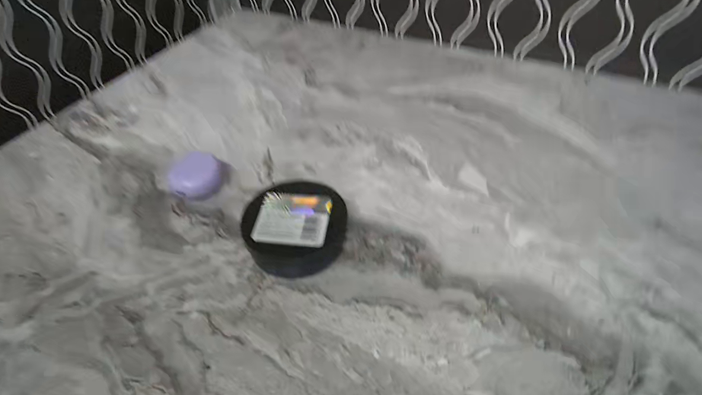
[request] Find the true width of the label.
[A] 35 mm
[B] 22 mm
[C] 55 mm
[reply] C
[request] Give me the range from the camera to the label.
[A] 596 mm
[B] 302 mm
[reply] B
